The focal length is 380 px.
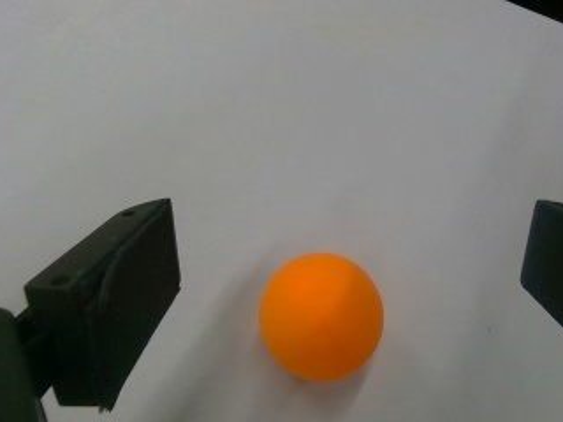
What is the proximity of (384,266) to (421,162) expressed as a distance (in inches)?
2.55

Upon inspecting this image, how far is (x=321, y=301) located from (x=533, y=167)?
6.25 inches

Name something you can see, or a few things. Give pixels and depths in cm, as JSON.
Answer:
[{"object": "orange ball", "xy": [321, 317], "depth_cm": 10.9}]

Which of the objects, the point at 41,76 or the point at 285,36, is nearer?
the point at 41,76

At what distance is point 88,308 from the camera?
0.213ft

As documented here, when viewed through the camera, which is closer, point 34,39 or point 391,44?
point 34,39

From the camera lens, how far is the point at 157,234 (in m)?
0.088

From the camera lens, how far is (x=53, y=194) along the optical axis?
16.5 cm

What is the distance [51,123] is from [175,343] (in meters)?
0.121

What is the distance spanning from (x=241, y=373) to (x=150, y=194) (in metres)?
0.084

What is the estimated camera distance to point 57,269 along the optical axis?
2.68 inches

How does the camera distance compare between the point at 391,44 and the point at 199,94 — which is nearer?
the point at 199,94

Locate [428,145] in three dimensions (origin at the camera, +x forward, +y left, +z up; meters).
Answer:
(0.197, -0.078, 0.035)

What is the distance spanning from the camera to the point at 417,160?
191mm

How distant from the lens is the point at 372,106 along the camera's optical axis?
0.687 ft

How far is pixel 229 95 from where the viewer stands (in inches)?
8.05

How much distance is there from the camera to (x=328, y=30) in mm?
243

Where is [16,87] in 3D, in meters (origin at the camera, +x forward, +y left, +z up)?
(0.195, 0.129, 0.061)
